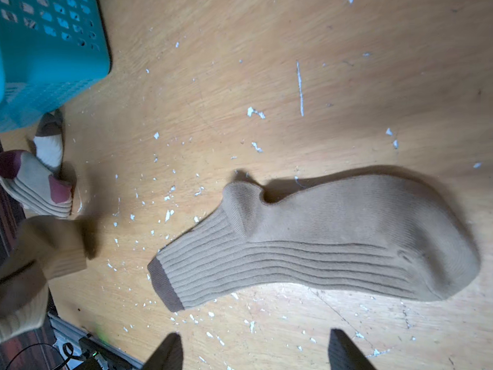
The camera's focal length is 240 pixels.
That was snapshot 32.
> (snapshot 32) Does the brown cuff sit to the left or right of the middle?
Left.
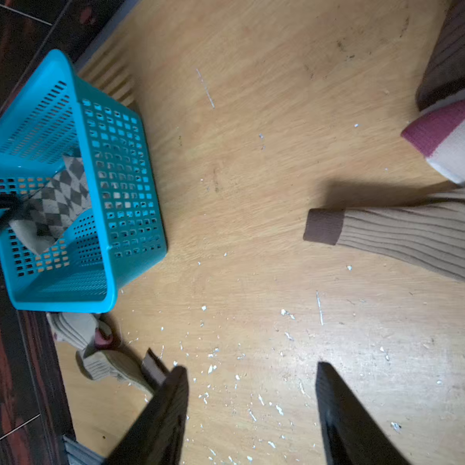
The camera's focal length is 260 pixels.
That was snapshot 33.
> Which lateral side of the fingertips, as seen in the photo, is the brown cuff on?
Right.
